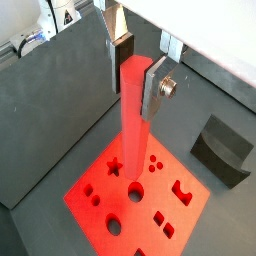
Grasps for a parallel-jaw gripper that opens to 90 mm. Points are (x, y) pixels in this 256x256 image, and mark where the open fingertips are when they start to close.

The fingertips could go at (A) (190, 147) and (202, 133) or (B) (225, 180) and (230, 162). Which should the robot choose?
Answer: B

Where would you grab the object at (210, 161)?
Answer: [[218, 178], [224, 158]]

